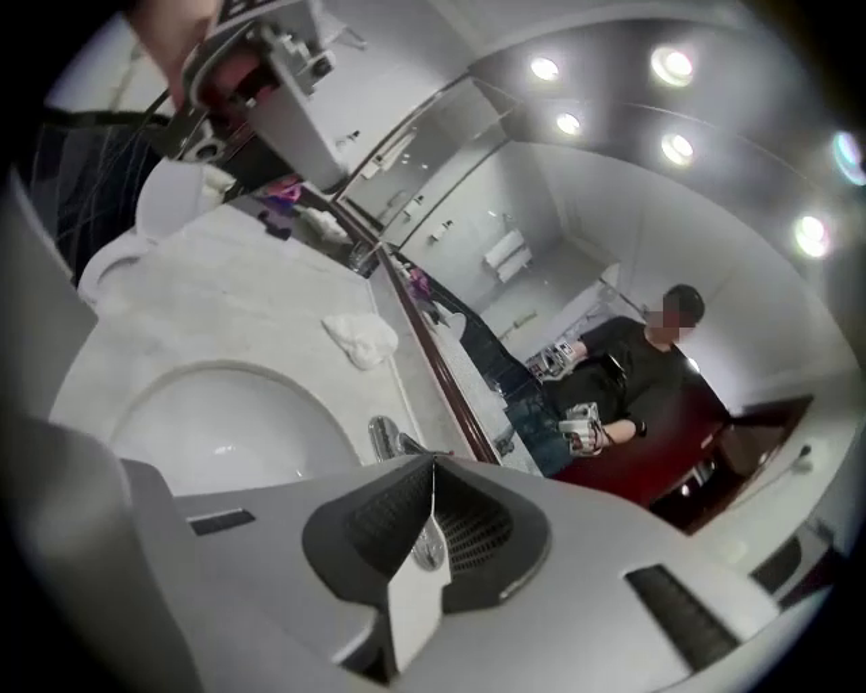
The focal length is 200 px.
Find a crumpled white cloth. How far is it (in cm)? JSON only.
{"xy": [359, 339], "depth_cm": 43.6}
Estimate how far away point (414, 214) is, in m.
1.175
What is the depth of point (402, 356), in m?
0.515
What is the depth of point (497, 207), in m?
1.269
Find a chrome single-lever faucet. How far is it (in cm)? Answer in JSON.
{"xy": [384, 437], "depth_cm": 33.9}
